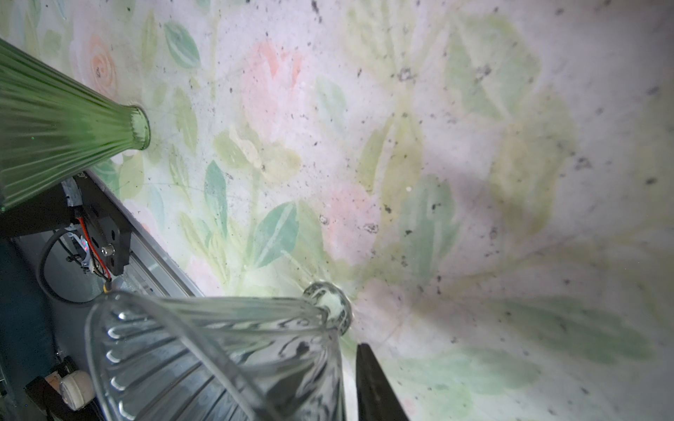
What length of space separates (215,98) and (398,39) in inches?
4.29

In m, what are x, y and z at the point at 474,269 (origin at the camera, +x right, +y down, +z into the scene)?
(0.060, 0.018, 0.098)

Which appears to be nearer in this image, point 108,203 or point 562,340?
point 562,340

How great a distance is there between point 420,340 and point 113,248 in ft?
0.960

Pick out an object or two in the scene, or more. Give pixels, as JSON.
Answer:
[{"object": "clear dripper", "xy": [218, 357]}]

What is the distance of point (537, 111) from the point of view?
78 millimetres

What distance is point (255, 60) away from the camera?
12.4 centimetres

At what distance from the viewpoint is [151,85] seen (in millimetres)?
168

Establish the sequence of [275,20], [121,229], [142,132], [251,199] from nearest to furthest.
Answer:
[275,20]
[251,199]
[142,132]
[121,229]

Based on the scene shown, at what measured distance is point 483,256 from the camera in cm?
9.5

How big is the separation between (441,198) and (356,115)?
0.050 m

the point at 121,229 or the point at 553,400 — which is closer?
the point at 553,400

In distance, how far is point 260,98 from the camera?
0.128 meters

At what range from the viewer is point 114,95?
0.192 meters

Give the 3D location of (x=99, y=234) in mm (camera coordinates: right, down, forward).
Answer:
(-240, 11, 244)

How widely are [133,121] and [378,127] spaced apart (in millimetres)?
186

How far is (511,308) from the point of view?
3.72 inches

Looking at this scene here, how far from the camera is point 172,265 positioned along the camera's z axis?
212 mm
